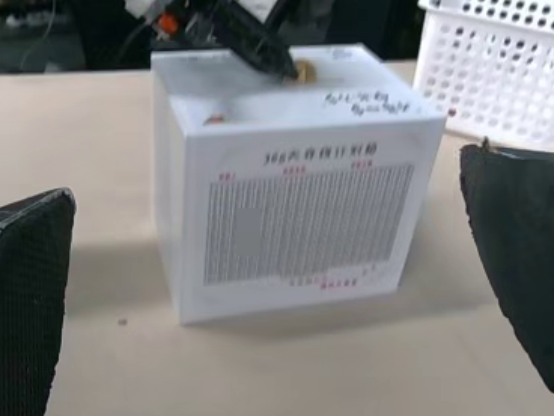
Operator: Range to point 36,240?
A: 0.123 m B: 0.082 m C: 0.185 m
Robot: B
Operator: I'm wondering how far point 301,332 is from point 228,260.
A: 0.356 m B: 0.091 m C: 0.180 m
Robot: B
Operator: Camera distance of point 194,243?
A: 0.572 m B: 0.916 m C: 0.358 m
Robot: C
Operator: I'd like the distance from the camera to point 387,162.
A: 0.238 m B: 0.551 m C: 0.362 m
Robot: C
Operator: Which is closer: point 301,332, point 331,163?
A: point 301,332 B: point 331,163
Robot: B
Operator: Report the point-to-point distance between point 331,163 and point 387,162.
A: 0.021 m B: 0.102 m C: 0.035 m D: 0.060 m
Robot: C
